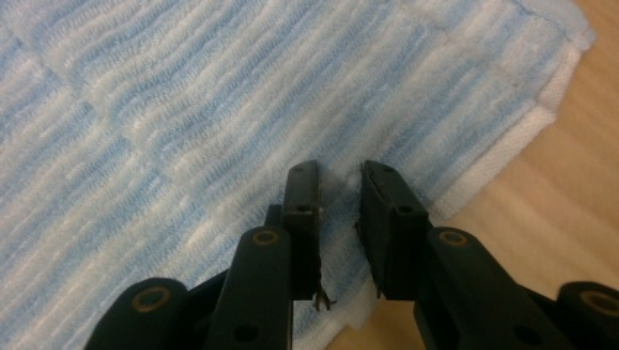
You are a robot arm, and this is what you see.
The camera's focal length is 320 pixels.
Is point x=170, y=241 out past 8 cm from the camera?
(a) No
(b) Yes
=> b
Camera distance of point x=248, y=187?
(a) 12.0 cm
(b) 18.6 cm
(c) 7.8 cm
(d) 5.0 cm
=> a
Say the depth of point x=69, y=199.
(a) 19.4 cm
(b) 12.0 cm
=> b
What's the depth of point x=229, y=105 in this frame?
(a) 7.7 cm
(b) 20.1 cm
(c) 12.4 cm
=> c
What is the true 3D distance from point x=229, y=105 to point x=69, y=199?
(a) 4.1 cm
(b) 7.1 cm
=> b
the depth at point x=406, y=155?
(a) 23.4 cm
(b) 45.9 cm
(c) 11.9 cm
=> c
